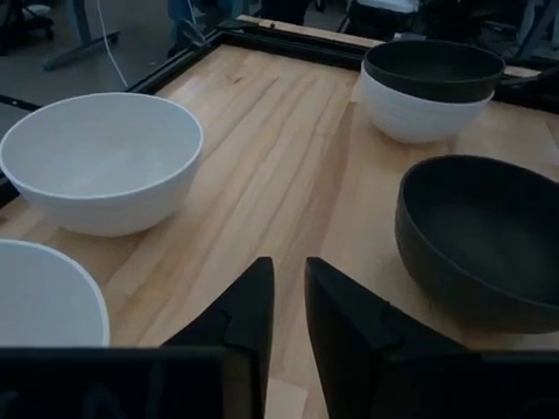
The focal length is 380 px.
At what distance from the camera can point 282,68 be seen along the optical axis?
2.048 feet

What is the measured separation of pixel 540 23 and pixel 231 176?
2.213m

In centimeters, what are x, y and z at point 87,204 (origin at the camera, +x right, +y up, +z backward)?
(-12.6, 0.3, -24.1)

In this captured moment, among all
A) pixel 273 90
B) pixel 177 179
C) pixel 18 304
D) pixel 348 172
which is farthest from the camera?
pixel 273 90

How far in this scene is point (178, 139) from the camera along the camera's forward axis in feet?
1.098

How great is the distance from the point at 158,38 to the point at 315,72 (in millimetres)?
3203

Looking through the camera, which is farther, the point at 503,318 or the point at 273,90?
the point at 273,90

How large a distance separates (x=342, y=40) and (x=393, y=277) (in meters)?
0.606

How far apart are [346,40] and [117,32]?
3.229 metres

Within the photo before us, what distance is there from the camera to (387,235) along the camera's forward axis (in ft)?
1.167

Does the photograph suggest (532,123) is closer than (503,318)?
No

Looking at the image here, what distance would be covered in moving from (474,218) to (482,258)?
35 mm

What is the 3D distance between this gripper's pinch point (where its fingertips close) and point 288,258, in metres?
0.211

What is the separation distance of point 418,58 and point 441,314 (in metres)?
0.371

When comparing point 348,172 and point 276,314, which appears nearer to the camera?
point 276,314

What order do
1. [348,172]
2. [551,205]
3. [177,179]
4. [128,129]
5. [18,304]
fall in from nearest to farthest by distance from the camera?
1. [18,304]
2. [177,179]
3. [551,205]
4. [128,129]
5. [348,172]

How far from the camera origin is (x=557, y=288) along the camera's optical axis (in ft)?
0.935

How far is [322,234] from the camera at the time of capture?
1.137 ft

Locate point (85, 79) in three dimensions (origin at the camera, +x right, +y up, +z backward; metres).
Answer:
(-1.403, 0.939, -2.653)

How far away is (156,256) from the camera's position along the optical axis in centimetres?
30.4

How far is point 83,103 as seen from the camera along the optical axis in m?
0.330

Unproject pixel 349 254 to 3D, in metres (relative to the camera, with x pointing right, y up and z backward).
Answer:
(0.061, -0.039, -0.333)

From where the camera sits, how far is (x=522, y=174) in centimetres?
31.5

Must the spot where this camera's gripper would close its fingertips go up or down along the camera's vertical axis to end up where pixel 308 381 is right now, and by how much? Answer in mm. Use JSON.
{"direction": "down", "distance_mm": 92}

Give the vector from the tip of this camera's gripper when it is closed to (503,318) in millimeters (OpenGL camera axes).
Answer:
(131, -46, -123)

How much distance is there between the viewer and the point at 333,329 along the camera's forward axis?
7.9 cm

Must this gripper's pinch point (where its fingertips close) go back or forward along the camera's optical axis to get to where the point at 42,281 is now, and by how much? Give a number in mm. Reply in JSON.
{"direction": "forward", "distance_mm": 100}
